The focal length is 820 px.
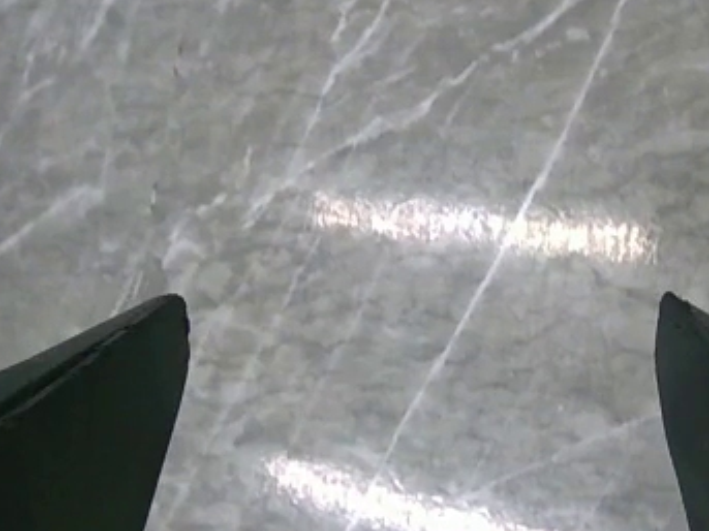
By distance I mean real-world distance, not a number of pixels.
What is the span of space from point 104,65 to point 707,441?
377 millimetres

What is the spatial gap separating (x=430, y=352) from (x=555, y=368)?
0.161 ft

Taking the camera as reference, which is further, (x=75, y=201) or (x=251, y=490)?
(x=75, y=201)

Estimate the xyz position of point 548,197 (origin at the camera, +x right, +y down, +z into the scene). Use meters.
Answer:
(0.071, -0.025, 0.290)

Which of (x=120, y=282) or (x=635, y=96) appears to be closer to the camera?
(x=635, y=96)

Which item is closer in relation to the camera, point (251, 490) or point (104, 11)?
point (251, 490)

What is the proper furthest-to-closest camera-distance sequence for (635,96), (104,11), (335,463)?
(104,11) > (335,463) > (635,96)

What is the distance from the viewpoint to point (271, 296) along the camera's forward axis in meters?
0.35

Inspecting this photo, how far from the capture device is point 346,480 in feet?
1.06

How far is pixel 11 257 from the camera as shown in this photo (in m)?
0.44

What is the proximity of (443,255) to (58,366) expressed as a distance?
0.21 metres

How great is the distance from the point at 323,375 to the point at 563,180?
0.406ft

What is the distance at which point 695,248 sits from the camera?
0.856 feet

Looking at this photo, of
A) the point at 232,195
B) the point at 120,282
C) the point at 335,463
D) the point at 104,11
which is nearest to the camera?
the point at 335,463

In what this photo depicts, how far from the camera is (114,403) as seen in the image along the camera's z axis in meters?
0.12

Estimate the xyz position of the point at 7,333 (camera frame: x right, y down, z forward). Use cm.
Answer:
(-17.6, 3.4, 44.0)

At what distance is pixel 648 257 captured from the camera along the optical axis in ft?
0.88

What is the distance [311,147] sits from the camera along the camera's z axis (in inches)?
13.72

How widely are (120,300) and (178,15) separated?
0.458ft

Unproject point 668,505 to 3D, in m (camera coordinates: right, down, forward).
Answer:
(0.102, 0.078, 0.259)

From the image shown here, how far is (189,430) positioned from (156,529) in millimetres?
46

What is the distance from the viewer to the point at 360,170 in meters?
0.33

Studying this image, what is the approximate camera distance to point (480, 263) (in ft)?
0.99
